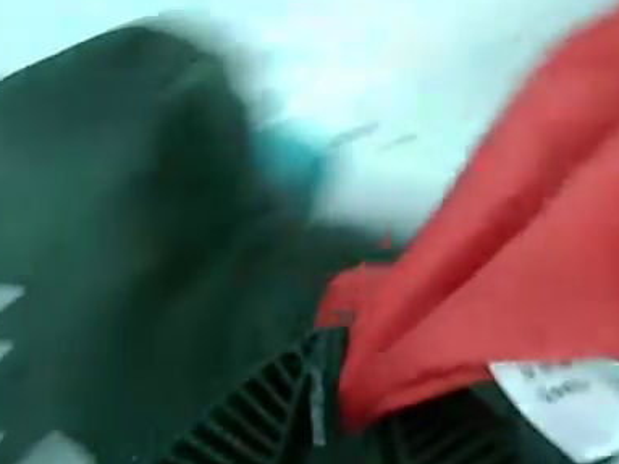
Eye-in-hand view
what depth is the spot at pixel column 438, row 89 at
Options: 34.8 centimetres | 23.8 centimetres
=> 23.8 centimetres
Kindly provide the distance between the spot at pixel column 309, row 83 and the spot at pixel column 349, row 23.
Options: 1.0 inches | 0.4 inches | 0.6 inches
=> 1.0 inches
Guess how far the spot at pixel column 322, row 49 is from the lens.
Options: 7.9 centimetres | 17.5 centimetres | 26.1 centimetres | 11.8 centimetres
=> 26.1 centimetres
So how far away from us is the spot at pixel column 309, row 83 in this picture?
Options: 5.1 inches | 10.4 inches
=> 10.4 inches
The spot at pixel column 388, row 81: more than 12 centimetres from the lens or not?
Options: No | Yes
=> Yes
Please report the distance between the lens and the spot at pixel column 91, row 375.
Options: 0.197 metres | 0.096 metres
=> 0.197 metres
